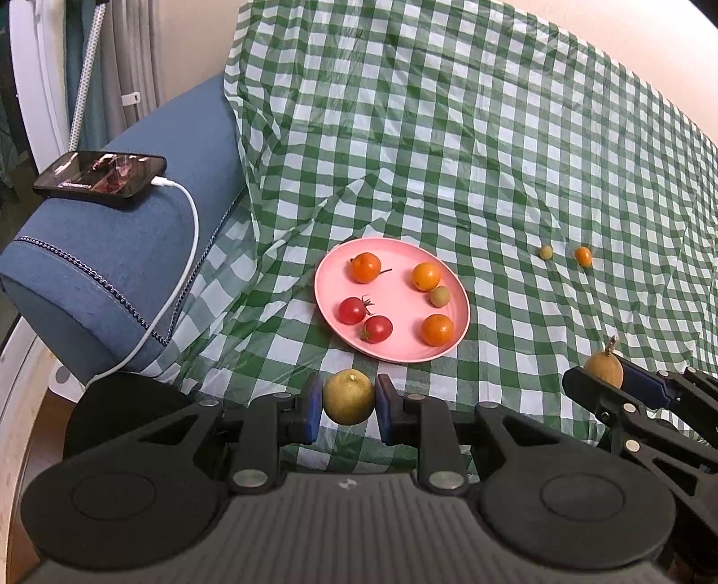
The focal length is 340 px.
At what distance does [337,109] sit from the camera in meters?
0.585

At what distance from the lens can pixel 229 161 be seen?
400 mm

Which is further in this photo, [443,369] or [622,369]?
[443,369]

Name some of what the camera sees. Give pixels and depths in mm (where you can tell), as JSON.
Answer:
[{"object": "small green fruit", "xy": [545, 252], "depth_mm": 545}, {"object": "pink plate", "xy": [332, 287], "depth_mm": 418}, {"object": "green-and-white checked cloth", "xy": [448, 135], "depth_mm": 598}, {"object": "white charging cable", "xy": [184, 275]}, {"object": "small orange fruit", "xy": [583, 256], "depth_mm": 550}, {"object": "yellow-green round fruit", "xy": [348, 396], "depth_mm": 124}]

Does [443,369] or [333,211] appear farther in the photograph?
[333,211]

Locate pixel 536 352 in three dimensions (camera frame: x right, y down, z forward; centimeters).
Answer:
(26.0, 7.4, 40.8)

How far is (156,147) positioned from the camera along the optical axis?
323mm

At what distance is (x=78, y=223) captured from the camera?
0.729 feet

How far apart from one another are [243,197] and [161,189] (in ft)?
0.640

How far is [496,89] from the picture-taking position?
57.0cm

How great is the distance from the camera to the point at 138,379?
0.259 metres

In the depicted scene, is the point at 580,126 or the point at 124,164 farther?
the point at 580,126

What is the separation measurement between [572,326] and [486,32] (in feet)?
2.088

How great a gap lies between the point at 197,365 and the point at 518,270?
50.7cm

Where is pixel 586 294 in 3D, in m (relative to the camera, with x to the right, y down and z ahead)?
(0.441, -0.010, 0.508)

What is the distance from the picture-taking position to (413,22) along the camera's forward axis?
51.4 centimetres

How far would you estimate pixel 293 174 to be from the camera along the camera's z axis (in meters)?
0.552

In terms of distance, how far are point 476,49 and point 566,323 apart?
23.35 inches
